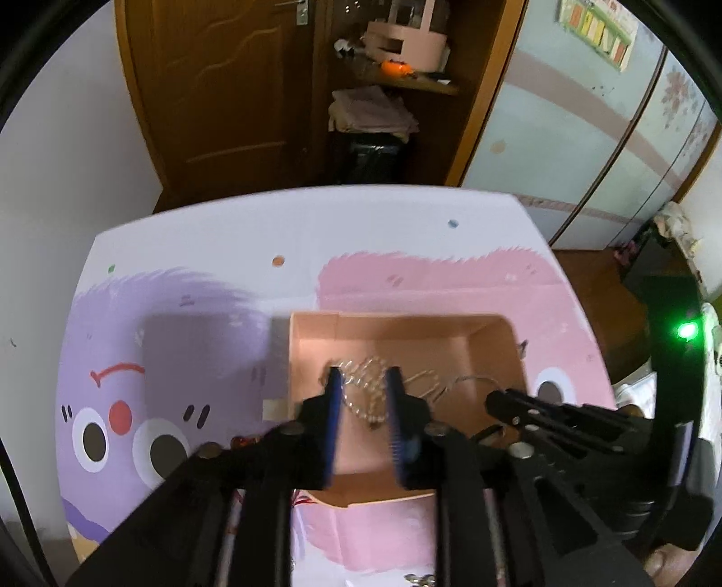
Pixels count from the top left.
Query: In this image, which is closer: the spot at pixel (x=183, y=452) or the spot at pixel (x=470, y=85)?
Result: the spot at pixel (x=183, y=452)
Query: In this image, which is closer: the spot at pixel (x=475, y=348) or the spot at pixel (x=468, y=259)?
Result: the spot at pixel (x=475, y=348)
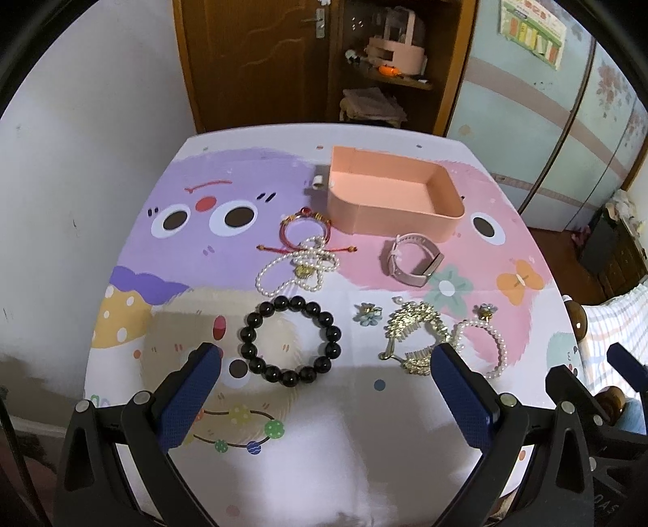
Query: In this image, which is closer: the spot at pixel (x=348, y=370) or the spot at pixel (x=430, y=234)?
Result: the spot at pixel (x=348, y=370)
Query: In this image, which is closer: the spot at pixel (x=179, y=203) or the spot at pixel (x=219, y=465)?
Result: the spot at pixel (x=219, y=465)
